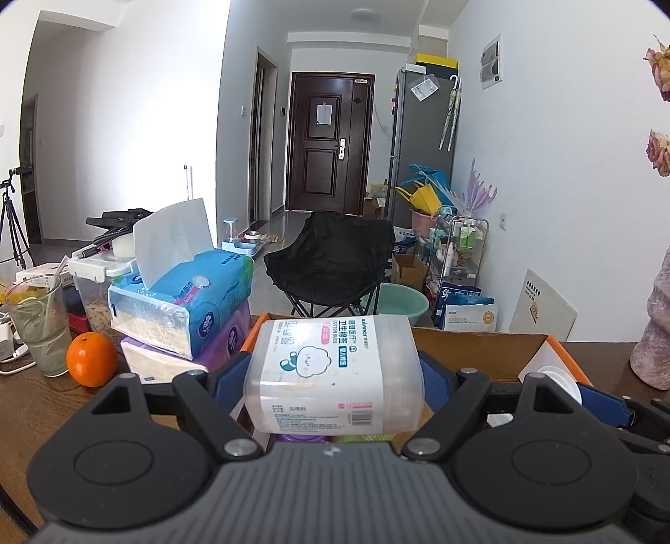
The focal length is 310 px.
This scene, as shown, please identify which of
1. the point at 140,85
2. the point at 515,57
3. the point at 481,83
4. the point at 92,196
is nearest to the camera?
the point at 515,57

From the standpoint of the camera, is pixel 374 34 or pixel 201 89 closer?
pixel 201 89

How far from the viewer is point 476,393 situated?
8.3 centimetres

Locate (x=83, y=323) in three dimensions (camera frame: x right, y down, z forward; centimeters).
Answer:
(-33.5, 5.9, 31.8)

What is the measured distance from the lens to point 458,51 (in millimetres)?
2205

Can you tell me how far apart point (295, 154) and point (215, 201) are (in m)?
2.231

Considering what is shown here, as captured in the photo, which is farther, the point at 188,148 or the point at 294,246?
the point at 188,148

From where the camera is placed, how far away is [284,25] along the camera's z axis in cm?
308.4

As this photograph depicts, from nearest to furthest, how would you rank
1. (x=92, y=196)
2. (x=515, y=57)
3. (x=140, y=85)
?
(x=515, y=57)
(x=140, y=85)
(x=92, y=196)

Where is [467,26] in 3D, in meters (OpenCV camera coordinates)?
(1.169, -2.211, 1.869)

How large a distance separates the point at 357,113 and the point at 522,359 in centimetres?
440.1

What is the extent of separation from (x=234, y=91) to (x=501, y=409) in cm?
300.2

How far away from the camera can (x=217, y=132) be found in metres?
2.201

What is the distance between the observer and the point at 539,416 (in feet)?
0.202

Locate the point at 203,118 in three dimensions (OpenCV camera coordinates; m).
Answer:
(-1.054, -1.303, 2.136)

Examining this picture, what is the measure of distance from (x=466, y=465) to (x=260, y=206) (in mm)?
3851

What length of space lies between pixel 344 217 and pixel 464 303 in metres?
0.801

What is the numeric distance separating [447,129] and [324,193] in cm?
234.5

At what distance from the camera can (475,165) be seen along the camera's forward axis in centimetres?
199.6

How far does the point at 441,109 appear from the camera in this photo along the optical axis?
2.363 metres

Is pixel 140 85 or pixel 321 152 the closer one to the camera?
pixel 140 85

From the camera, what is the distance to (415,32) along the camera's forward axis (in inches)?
108.69

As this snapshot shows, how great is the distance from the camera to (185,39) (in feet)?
6.042
